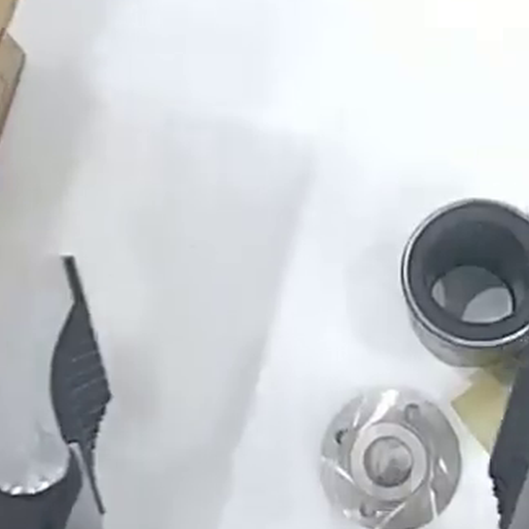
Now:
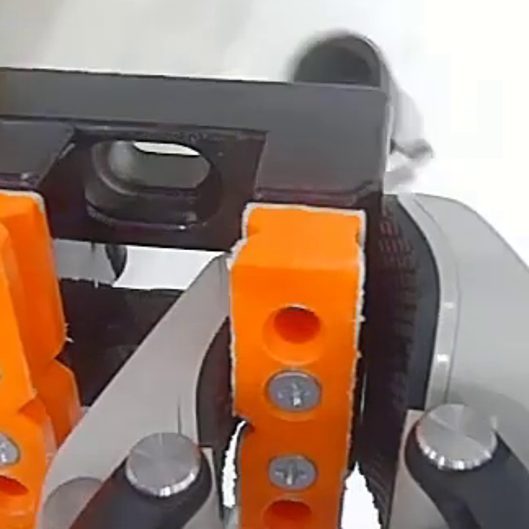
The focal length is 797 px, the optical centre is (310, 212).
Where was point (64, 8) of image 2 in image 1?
[64, 245]
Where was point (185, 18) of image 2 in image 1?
[227, 232]
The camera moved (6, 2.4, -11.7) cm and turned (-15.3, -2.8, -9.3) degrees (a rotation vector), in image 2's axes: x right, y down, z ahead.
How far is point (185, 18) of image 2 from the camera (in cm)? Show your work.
Same point in image 1: (227, 232)
Lens distortion: small
Corrected for the turn = (227, 232) rotated by (15.3, 2.8, 9.3) degrees = (280, 5)
Disparity in x = 280 − 185 = 95 px
Pixels from centre = 280 − 310 = -30 px
Depth = (focal length × move right − pixels from centre × move ahead) ÷ disparity = (797 × 6 − (-30) × (-11.7)) ÷ 95 = (4782 − 351) ÷ 95 = 4431 ÷ 95 = 46.6 cm
